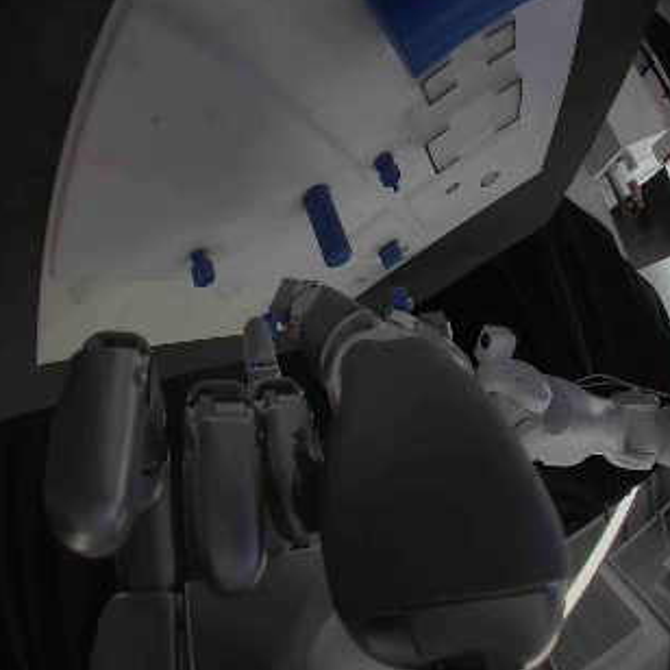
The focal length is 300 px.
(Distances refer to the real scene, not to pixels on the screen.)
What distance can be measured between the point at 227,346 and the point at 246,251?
0.210 m

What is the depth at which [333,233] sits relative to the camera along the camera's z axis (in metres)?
0.155

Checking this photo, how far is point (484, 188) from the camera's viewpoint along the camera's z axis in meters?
0.275

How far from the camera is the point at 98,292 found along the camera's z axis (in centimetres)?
14.6

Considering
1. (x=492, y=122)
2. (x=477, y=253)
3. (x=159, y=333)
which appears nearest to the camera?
(x=492, y=122)

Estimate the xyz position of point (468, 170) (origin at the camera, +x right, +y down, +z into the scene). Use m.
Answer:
(0.116, -0.118, 0.229)

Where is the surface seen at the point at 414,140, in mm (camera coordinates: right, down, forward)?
(53, -106, 179)

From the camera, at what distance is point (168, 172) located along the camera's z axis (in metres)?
0.100

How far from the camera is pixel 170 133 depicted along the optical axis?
87 mm

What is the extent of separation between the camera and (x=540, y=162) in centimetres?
28.1

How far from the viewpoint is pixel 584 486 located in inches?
42.71

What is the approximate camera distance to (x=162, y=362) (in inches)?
11.62

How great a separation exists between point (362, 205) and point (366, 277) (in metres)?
0.162

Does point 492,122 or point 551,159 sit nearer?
point 492,122

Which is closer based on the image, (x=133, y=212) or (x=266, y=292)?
(x=133, y=212)

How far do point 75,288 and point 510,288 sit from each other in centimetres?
162.4

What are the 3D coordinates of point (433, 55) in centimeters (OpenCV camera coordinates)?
(3.5, -8.2, 8.6)

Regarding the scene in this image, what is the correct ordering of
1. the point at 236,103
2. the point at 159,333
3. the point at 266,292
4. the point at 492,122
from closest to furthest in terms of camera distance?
the point at 236,103 < the point at 492,122 < the point at 159,333 < the point at 266,292

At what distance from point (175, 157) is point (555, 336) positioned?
1665 mm

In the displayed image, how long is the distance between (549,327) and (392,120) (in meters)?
1.543

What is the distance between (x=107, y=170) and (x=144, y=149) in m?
0.015

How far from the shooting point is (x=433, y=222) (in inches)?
12.27

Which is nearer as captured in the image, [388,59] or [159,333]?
[388,59]
